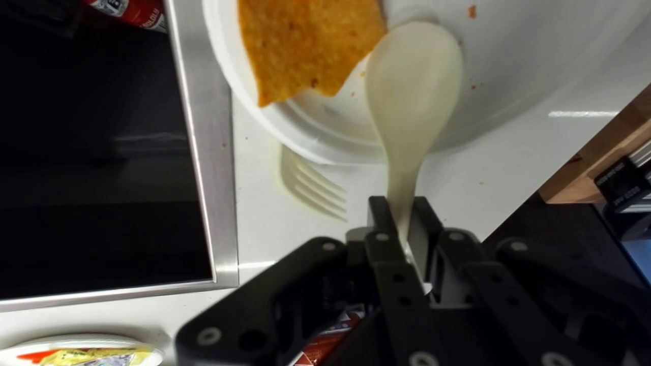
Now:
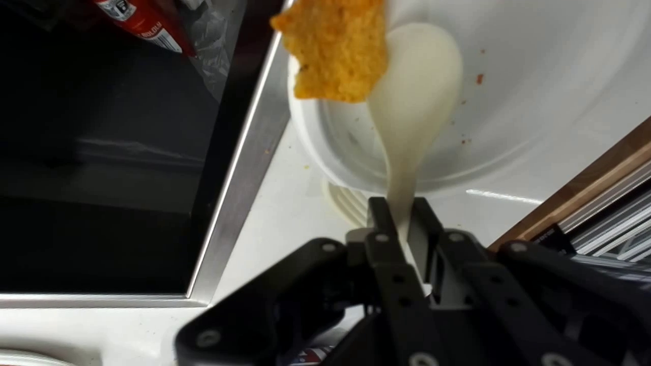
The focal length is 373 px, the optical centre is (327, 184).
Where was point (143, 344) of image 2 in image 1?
hidden
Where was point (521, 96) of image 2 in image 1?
[510, 29]
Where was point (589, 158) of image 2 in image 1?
[637, 84]
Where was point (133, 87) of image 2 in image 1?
[153, 78]
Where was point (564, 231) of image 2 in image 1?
[637, 164]
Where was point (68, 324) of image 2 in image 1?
[122, 311]
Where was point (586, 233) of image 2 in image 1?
out of view
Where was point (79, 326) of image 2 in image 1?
[132, 311]
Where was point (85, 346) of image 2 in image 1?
[146, 325]
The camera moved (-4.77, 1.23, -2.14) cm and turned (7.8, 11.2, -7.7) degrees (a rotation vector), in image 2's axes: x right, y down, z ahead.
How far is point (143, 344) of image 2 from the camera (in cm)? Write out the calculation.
Same point in image 1: hidden, so can't triangulate
Estimated depth ≈ 32.1 cm
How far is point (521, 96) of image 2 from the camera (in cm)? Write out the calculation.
Same point in image 1: (510, 29)
Lens distortion: small
Without the rotation = (510, 29) rotated by (-7.8, -11.2, 7.7) degrees = (435, 113)
Shift in x = 435 - 521 = -86 px
Pixels from centre = 435 - 327 = 108 px
Depth = (focal length · move right - pixels from centre · move ahead) / shift = (373 · (-4.77) - 108 · (-2.14)) / (-86) = (-1779.21 - (-231.12)) / (-86) = -1548.09 / (-86) = 18.0 cm
